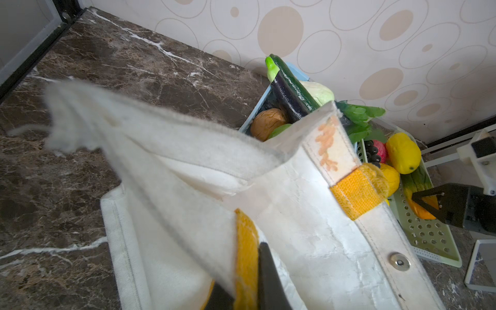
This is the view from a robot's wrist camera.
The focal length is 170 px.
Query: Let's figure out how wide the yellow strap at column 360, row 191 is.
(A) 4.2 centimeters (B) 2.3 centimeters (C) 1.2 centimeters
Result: A
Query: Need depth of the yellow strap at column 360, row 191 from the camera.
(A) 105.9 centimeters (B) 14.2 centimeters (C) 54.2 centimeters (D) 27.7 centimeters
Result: B
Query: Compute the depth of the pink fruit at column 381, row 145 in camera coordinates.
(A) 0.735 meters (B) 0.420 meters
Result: B
